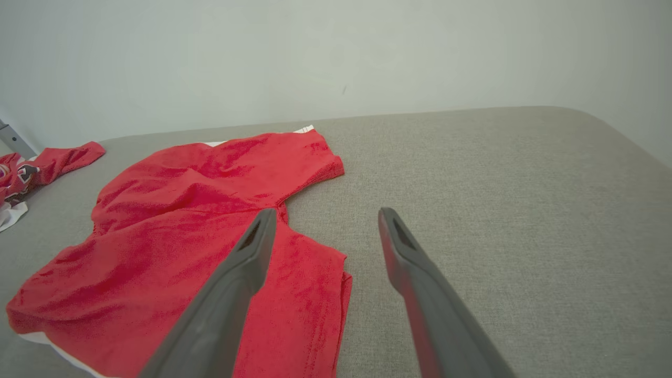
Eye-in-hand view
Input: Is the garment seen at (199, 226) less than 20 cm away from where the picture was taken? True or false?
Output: false
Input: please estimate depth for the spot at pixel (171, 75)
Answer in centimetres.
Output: 60.4 cm
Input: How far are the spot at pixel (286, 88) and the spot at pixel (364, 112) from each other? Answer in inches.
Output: 7.4 in
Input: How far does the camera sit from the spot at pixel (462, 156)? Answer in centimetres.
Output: 30.7 cm
